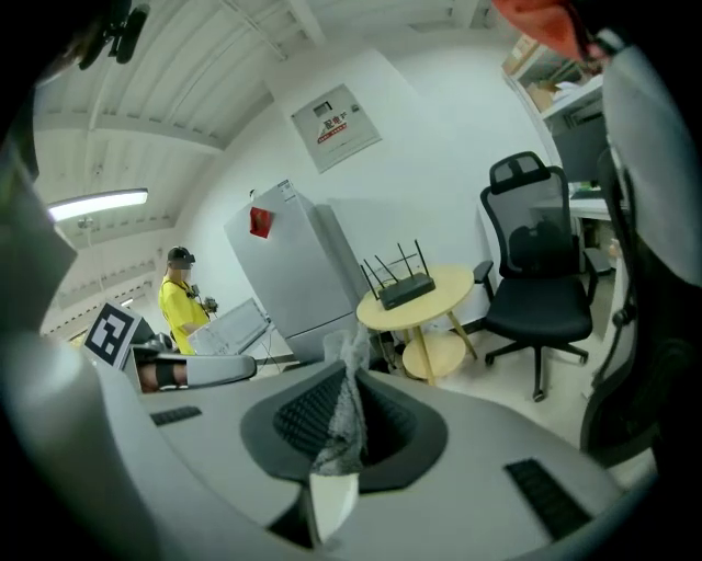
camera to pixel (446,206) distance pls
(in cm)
94.9 cm
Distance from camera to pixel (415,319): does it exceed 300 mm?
yes
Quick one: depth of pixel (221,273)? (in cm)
167.8 cm
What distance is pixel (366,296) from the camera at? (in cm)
100.2 cm
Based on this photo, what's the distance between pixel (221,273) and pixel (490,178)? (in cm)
257.9 cm
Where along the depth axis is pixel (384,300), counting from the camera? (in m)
0.724 m
